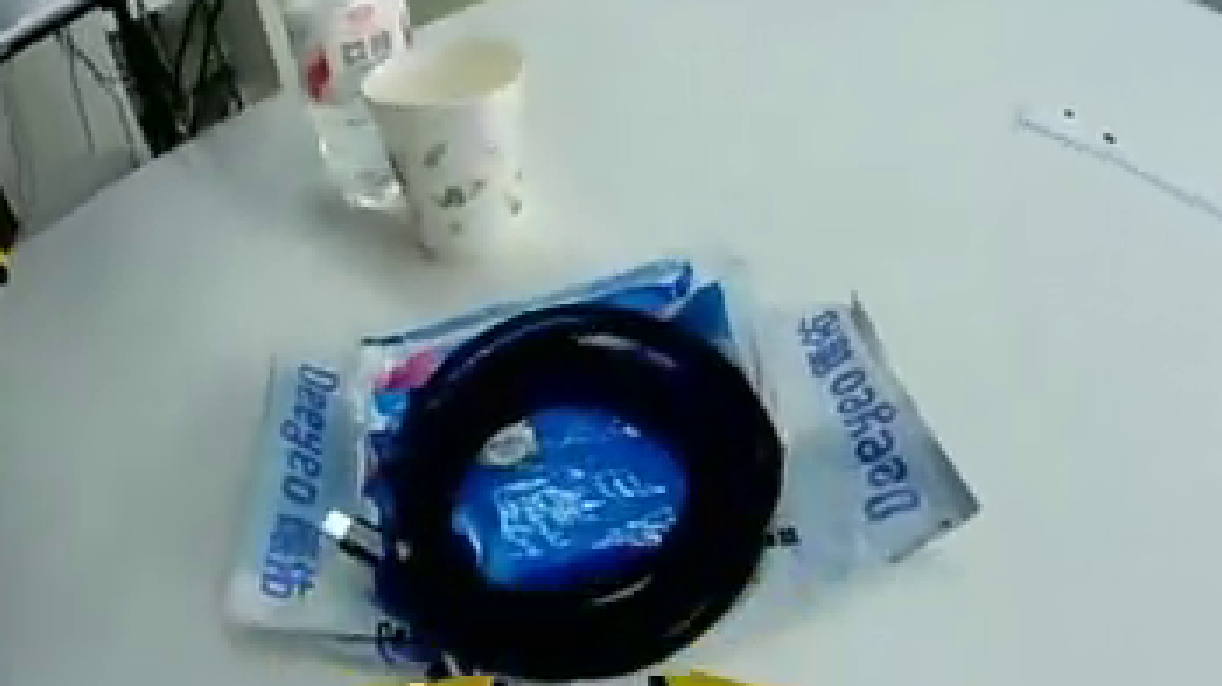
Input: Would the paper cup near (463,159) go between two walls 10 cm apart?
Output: yes
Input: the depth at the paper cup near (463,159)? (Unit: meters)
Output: 0.284 m
